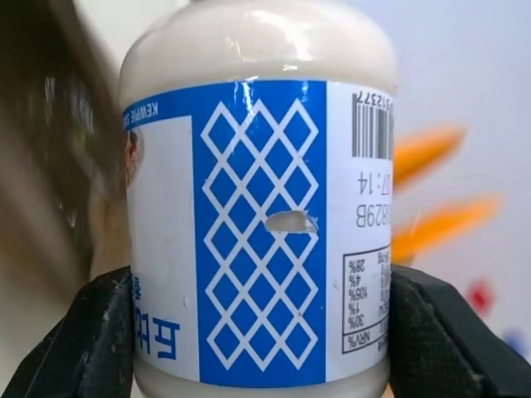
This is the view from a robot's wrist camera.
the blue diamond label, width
Around 5.0cm
